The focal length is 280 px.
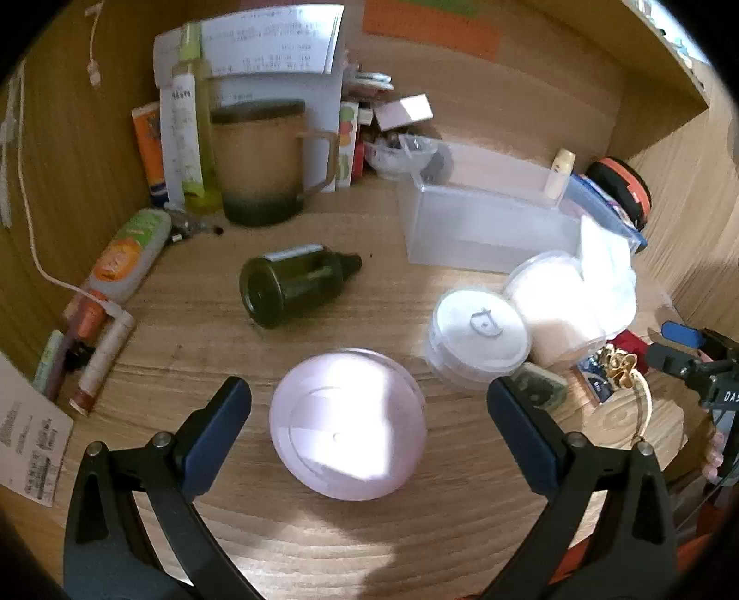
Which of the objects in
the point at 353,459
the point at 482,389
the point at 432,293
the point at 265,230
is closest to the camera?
the point at 353,459

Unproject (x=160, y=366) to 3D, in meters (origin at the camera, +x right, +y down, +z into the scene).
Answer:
(-0.136, 0.045, 0.146)

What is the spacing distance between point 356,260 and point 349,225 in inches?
2.76

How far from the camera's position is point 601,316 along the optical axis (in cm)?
14.0

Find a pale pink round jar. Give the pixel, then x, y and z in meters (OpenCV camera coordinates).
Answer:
[348,423], at (-0.007, 0.044, 0.093)

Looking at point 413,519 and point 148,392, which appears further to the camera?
point 148,392

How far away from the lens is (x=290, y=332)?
17.9 cm

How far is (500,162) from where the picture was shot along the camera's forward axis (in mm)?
293

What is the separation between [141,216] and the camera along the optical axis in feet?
0.697

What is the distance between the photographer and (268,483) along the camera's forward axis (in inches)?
4.41

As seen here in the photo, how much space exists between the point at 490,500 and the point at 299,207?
300 millimetres

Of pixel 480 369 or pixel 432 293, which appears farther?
pixel 432 293

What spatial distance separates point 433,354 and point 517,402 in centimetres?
7.3

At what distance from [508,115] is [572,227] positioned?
295 mm

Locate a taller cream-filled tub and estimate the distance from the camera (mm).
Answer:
[552,305], 139 mm

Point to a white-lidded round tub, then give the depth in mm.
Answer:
(478, 330), 149 mm

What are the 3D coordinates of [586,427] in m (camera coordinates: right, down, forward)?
(0.152, 0.090, 0.140)

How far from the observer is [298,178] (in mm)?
263

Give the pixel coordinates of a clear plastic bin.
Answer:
(490, 222)

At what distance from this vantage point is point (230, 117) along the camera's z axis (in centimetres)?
18.7

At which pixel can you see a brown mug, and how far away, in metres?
(263, 162), 0.224 metres

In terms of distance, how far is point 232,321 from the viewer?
17.9 cm

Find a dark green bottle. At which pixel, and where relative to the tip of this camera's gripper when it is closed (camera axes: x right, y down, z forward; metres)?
(296,284), offset (-0.040, -0.043, 0.024)
